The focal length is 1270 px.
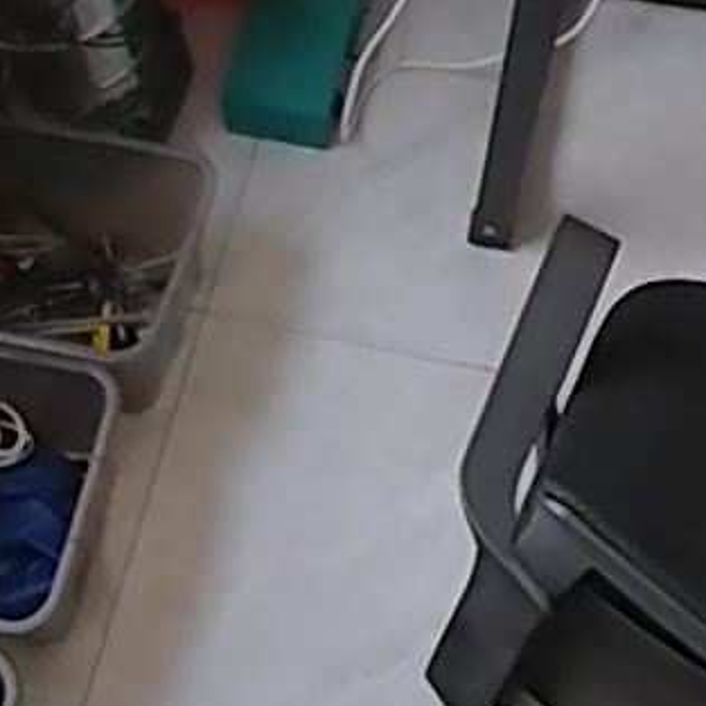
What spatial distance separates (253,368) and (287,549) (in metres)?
0.232

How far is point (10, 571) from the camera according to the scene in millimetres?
1457

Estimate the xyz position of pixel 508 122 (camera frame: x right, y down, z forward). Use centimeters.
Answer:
(17.7, -26.2, 144.3)

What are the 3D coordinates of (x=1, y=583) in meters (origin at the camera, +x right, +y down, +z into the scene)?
(-0.396, 0.258, 1.444)

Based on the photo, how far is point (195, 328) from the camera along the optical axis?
5.387 feet

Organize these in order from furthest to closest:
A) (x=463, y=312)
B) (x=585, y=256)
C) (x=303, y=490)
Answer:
(x=463, y=312) > (x=303, y=490) > (x=585, y=256)

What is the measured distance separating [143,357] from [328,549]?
314mm

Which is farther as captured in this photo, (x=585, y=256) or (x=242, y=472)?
(x=242, y=472)

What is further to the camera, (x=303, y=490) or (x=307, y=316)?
(x=307, y=316)

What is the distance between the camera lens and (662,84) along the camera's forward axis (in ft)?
5.867

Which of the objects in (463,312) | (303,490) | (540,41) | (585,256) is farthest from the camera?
(463,312)

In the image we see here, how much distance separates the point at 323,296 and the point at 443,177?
0.228 meters

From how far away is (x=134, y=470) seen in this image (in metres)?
1.580

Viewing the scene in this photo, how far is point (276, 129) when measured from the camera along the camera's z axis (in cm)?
174.4

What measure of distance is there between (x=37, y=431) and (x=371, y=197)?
0.547 m

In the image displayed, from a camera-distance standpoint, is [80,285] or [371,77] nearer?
[80,285]

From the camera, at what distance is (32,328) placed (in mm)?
1559

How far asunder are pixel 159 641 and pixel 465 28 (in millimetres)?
927

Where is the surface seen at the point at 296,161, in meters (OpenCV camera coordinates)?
(-0.078, -0.266, 1.749)

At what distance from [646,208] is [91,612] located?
89.4cm

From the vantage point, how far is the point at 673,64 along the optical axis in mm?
1794

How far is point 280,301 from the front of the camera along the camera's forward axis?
1746 mm

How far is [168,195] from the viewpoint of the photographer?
1.702m
